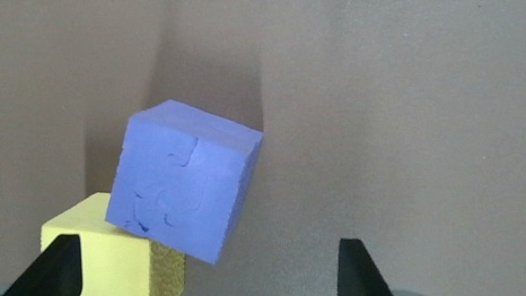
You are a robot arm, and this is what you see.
### Is the gripper currently to the right of the yellow block at 133,276, so that it must move left?
Yep

### How far forward must the end effector still travel before its fingertips draw even with the yellow block at 133,276? Answer in a sentence.
That'd be 5.9 cm.

### Is the gripper going to be short of the purple block at 187,158 even after moving 2 cm in the direction it points?
Yep

### Which way should the end effector shift to line up with the purple block at 187,158, left or right? Answer in a sentence.
For the purple block at 187,158, it's left.

